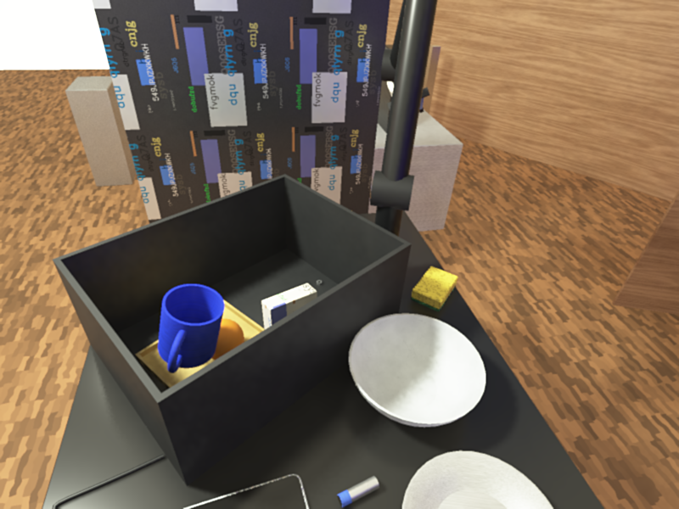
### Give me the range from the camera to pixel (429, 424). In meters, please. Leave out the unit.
0.53

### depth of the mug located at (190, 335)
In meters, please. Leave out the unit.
0.53

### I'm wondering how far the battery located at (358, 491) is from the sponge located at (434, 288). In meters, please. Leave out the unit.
0.38

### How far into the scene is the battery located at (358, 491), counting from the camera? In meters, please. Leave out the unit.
0.50

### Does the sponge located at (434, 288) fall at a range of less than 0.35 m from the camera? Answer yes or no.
no

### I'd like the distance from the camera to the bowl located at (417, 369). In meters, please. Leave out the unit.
0.66

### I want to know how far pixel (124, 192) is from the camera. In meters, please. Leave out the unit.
2.45

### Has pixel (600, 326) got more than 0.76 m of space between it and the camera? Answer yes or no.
yes

